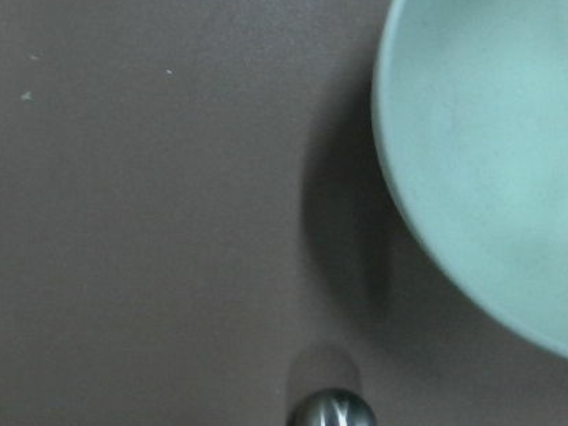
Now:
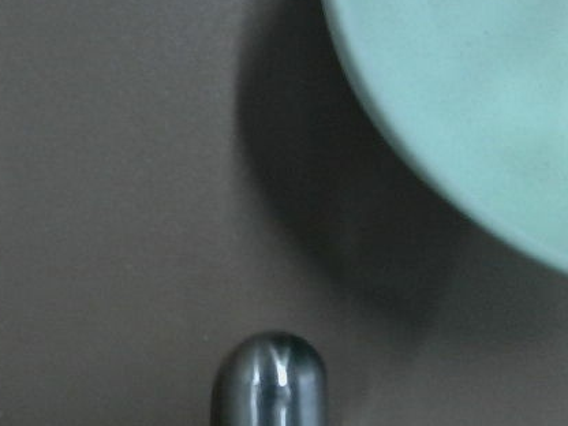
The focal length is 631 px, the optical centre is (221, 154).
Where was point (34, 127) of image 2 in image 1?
[147, 223]
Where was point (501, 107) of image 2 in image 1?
[509, 211]
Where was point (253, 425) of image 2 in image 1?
out of view
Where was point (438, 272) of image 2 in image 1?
[461, 340]
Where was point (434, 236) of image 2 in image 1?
[457, 312]
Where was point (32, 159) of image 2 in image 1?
[144, 247]
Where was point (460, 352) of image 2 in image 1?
[479, 406]
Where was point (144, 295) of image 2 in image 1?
[229, 355]
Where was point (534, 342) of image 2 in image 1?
[538, 398]
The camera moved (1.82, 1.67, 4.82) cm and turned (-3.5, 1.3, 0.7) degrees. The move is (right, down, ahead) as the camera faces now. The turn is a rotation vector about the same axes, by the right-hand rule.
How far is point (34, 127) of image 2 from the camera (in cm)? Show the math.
Match in image 1: (147, 223)
Lens distortion: small
Without the rotation = (147, 223) rotated by (3.5, -1.3, -0.7) degrees = (133, 185)
Shift in x = 133 - 34 = 99 px
Pixels from centre = 133 - 221 = -88 px
Depth = (focal length * move right - pixels from centre * move ahead) / shift = (631 * 1.82 - (-88) * 4.82) / 99 = (1148.42 - (-424.16)) / 99 = 1572.58 / 99 = 15.9 cm
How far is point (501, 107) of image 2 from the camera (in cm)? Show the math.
Match in image 1: (509, 211)
Lens distortion: small
Without the rotation = (509, 211) rotated by (3.5, -1.3, -0.7) degrees = (491, 169)
Shift in y = 169 - 107 = 62 px
Pixels from centre = 169 - 154 = 15 px
Depth = (focal length * move down - pixels from centre * move ahead) / shift = (631 * 1.67 - 15 * 4.82) / 62 = (1053.77 - 72.3) / 62 = 981.47 / 62 = 15.8 cm
